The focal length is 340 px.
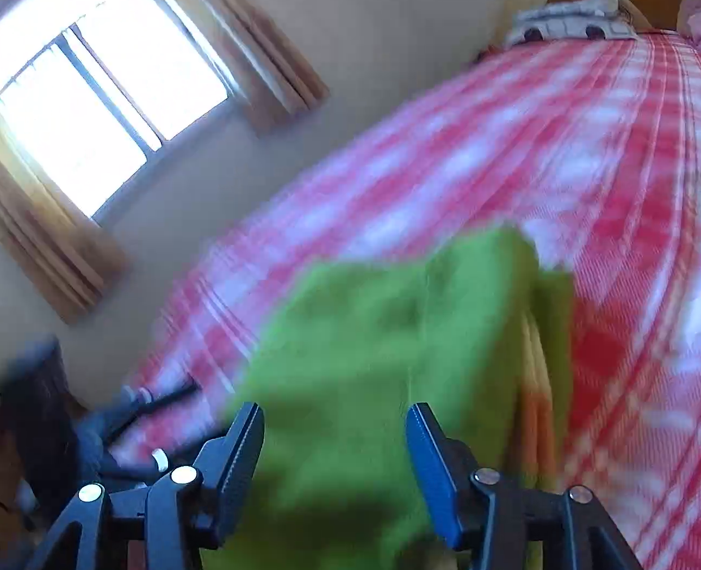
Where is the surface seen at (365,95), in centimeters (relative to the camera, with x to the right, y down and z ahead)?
(8.9, -98.1, 152.5)

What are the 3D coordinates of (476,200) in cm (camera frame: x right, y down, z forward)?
(12.9, -8.9, 32.1)

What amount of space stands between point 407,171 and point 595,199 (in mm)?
280

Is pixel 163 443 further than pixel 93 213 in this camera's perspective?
No

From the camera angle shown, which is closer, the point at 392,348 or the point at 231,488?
the point at 231,488

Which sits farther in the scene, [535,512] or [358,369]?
[358,369]

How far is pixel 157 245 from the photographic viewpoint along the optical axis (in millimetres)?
1278

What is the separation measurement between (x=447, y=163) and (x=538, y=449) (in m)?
0.392

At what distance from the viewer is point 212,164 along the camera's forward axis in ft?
4.318

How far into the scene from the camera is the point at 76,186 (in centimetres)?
106.7

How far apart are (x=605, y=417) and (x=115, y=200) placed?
157.7 cm

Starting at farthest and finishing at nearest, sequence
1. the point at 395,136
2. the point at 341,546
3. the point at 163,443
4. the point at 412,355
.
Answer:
the point at 395,136, the point at 163,443, the point at 412,355, the point at 341,546

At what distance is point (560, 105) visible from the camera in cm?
40.0

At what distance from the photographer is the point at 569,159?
28.7 centimetres

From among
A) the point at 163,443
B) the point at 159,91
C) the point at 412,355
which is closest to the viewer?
the point at 412,355

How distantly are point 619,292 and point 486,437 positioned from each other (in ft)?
0.479

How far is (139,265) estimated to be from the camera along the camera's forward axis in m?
1.250

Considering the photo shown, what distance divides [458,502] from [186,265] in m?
1.507

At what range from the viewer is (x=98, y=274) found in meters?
1.070

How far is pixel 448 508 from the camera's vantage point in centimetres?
6.6

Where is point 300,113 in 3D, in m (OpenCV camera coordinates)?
(-0.221, -0.811, 1.411)

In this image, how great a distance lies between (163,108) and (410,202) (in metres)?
1.404

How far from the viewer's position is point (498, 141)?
0.394 metres
